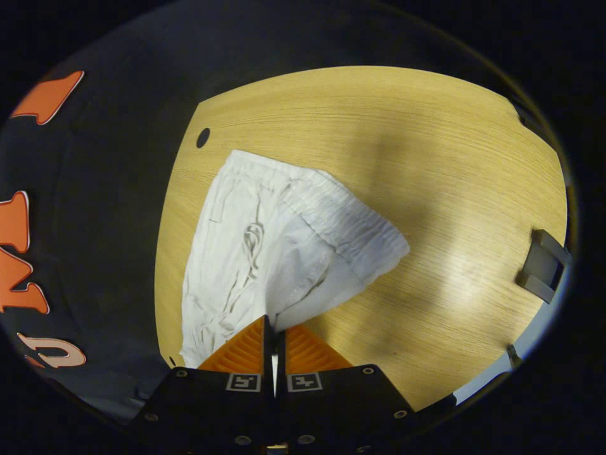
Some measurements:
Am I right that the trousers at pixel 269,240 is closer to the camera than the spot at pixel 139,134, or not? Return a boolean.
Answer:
True
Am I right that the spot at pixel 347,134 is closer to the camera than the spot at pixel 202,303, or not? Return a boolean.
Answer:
True
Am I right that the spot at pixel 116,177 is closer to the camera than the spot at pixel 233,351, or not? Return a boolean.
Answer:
False
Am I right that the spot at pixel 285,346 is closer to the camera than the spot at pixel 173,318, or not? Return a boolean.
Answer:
True
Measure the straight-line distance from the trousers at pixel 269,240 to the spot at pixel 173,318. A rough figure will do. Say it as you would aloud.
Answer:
Forty-four centimetres.
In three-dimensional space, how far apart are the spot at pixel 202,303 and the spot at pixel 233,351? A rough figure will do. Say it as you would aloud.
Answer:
Twenty-seven centimetres.
